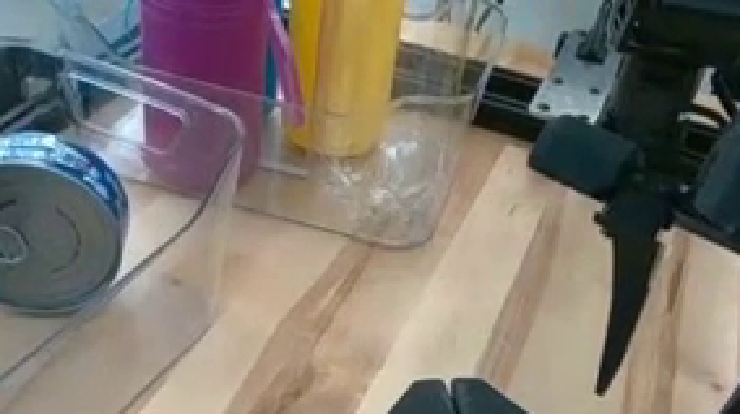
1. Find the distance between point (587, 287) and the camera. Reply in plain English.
The distance from the camera to point (587, 287) is 50.1 cm.
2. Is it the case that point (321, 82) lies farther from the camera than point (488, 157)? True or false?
false
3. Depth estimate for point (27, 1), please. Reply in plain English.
As far as I can tell, point (27, 1) is 288.2 cm from the camera.
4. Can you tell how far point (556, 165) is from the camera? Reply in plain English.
Along the camera's viewing axis, point (556, 165) is 34.8 cm out.
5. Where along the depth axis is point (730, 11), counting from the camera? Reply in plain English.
Point (730, 11) is at a depth of 53.3 cm.
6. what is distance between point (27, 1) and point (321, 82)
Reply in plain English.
The distance from point (27, 1) to point (321, 82) is 268.5 cm.
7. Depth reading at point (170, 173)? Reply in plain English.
The image puts point (170, 173) at a depth of 51.3 cm.
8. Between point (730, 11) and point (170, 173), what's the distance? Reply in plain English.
Point (730, 11) and point (170, 173) sit about 36.1 cm from each other.
